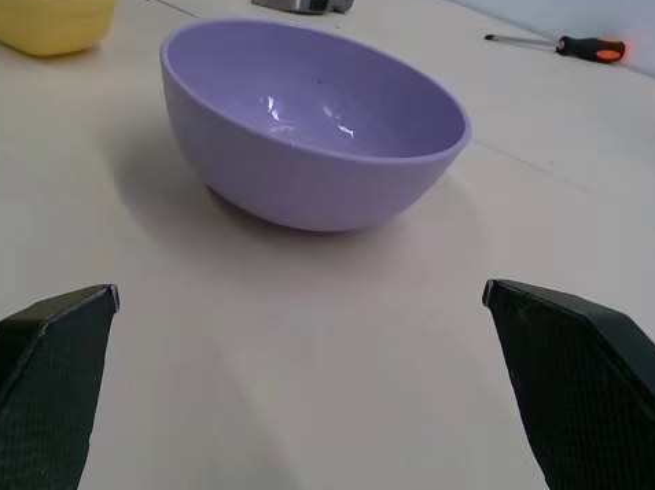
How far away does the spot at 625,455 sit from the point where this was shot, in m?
0.066m
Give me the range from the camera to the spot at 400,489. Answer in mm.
153mm
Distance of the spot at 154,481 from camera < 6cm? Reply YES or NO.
NO
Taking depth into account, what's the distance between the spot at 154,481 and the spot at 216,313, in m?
0.065m
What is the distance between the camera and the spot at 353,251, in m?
0.239m
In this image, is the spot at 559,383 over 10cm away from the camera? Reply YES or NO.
NO
